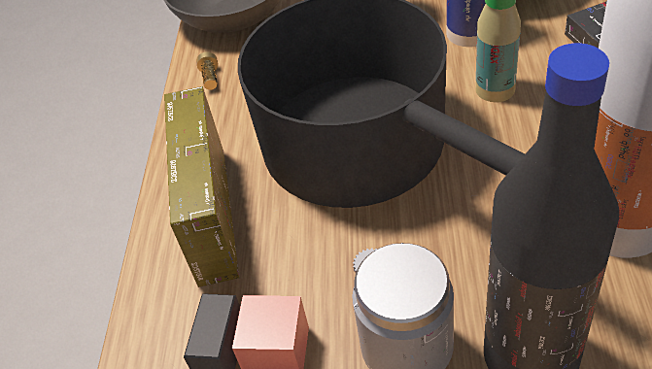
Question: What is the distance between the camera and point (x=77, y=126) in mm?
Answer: 2259

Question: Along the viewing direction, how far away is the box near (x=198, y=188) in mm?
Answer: 631

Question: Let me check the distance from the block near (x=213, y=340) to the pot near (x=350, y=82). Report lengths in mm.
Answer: 366

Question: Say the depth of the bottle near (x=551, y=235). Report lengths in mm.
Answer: 428

